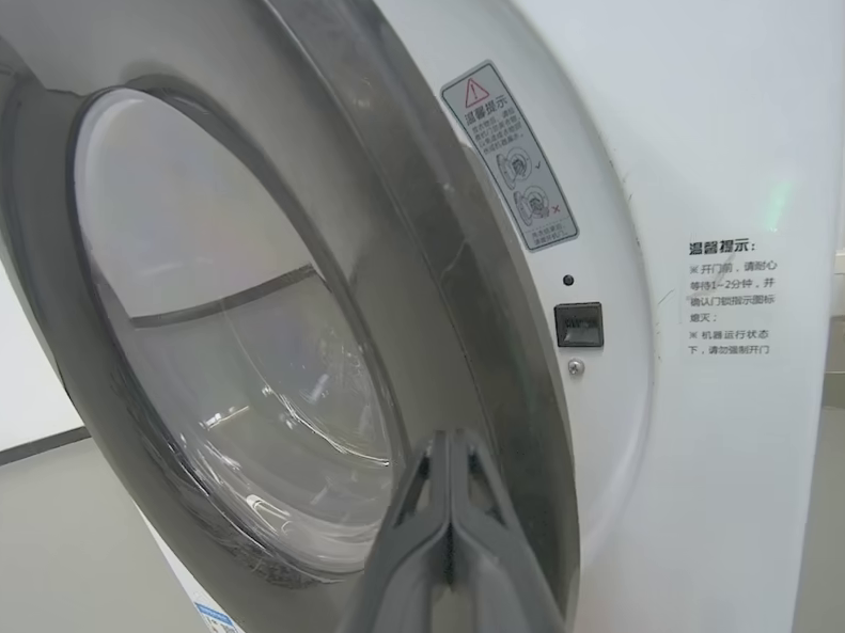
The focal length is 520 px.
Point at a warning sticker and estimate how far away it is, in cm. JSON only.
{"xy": [478, 97], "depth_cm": 23.5}
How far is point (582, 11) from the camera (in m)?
0.187
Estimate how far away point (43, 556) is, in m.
1.035
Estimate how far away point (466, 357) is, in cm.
14.2
